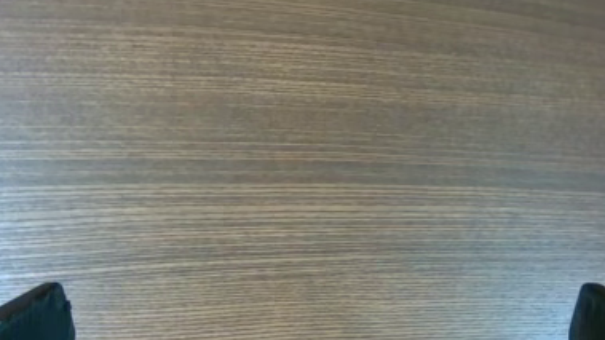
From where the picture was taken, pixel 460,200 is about 31.8 cm away.
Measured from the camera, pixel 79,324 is 26.4 cm away.
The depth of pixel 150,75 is 30.6 cm.
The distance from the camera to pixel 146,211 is 28.4 cm.
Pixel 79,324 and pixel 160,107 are 12.1 cm apart.
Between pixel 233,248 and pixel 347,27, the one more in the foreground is pixel 233,248.
